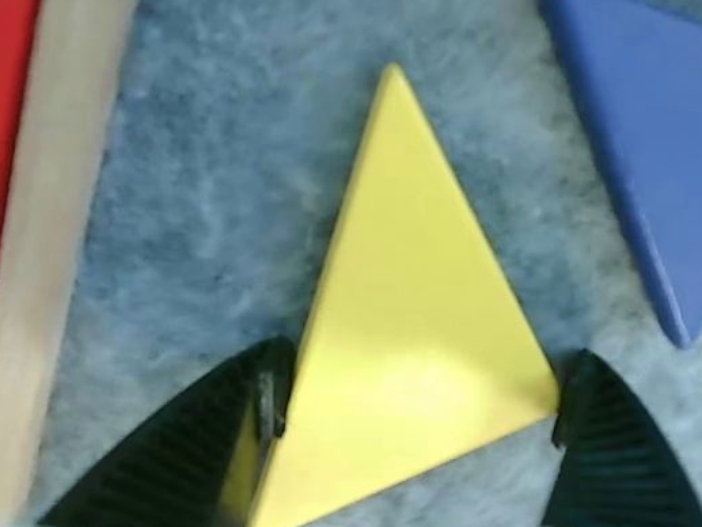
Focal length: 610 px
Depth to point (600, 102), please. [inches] 3.4 inches
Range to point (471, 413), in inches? 4.3 inches
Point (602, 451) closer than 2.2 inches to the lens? no
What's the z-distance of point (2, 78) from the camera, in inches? 3.1 inches
